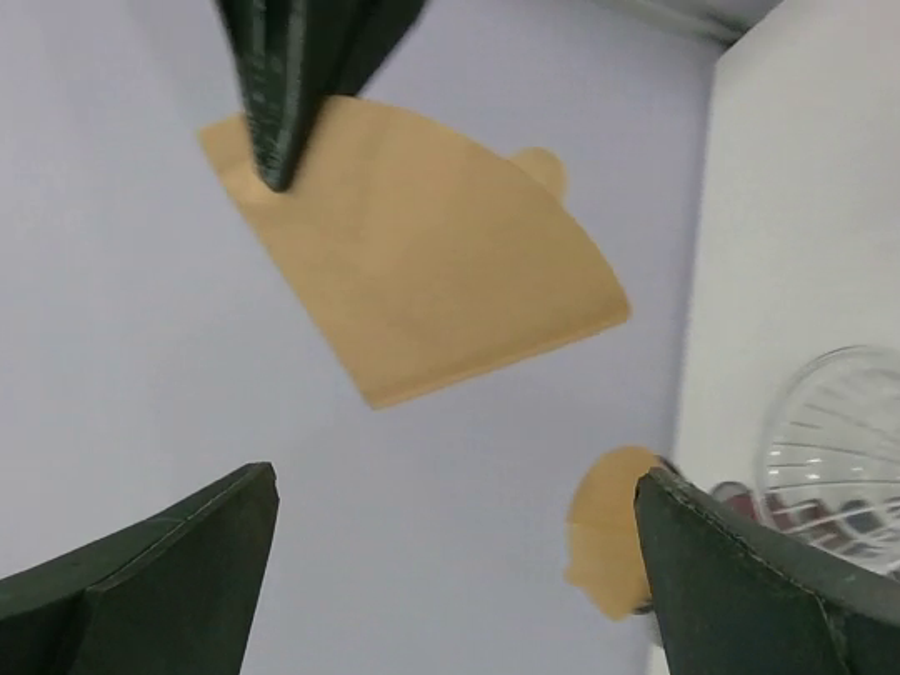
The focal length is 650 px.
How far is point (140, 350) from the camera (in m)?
0.644
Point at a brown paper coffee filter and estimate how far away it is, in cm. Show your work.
Position in the image: (604, 567)
Edge pixels: (604, 611), (616, 450)
Size in the image = √((616 - 604)² + (611 - 450)²) = 161 px
Physical size ≈ 10.5 cm
Depth = focal length · physical size / size in the image = 650 · 10.5 / 161 = 42.4 cm
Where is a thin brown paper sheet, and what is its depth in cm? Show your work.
Position in the image: (437, 265)
Edge pixels: (354, 99), (486, 370)
Size in the image = √((486 - 354)² + (370 - 99)²) = 301 px
Physical size ≈ 9.3 cm
Depth = focal length · physical size / size in the image = 650 · 9.3 / 301 = 20.1 cm
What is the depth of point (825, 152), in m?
0.629
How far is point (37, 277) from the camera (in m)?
0.628
